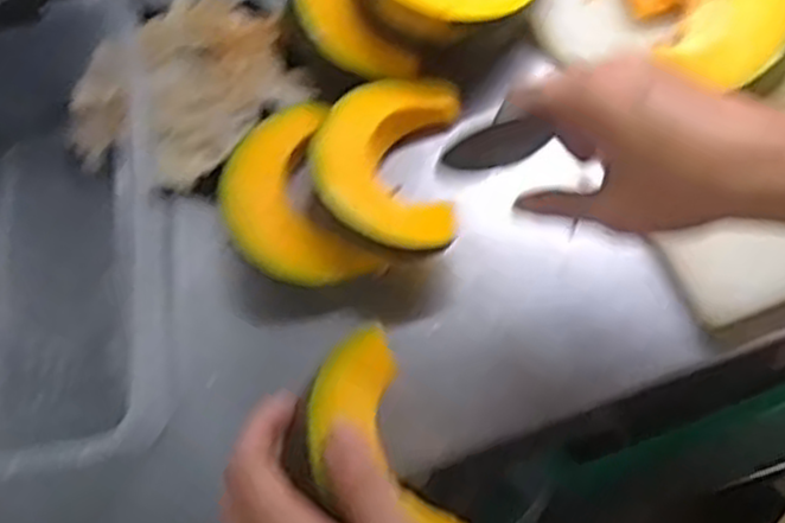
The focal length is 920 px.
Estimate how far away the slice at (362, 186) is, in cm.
51.8
